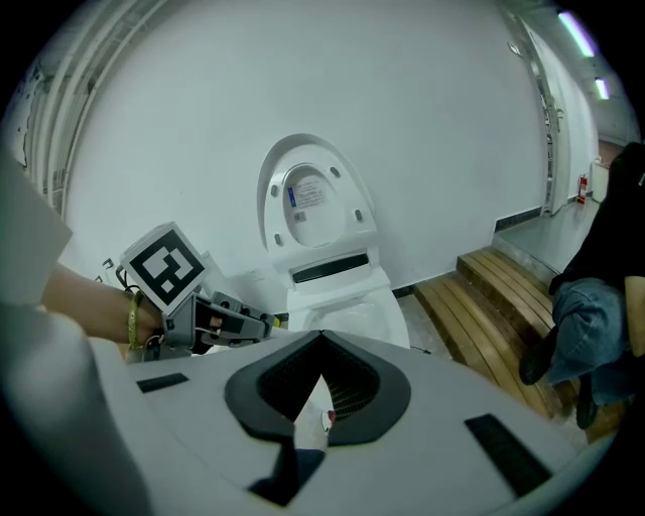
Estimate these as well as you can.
- farther target (the spot at pixel x=291, y=124, the spot at pixel x=430, y=181): the spot at pixel x=430, y=181
- lens-to-toilet at x=343, y=297 distance: 55.9 centimeters
- Distance (the toilet at x=343, y=297, the spot at pixel x=298, y=273): 19.5 centimeters
- depth at the spot at pixel x=298, y=273: 59.0 centimeters
- the spot at pixel x=445, y=189 distance to camera: 63.9 centimeters
